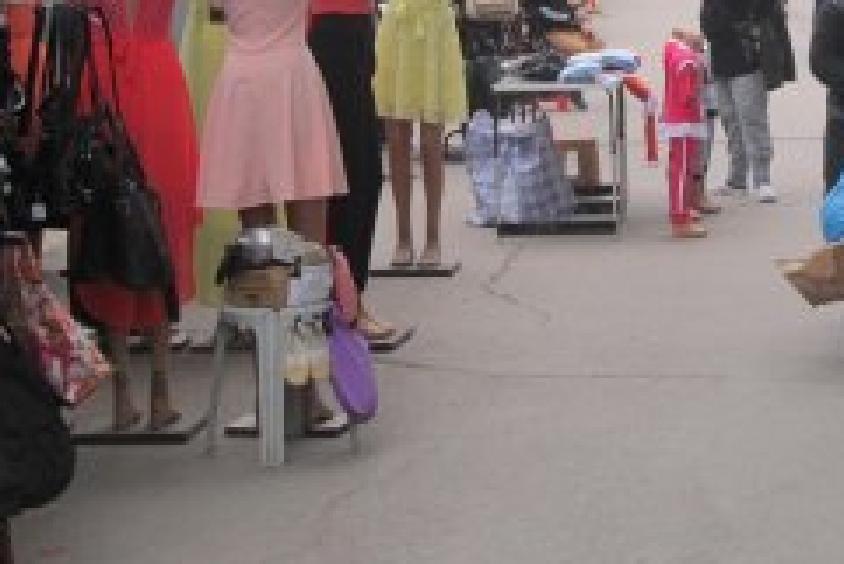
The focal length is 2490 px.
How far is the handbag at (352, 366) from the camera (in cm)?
799.6
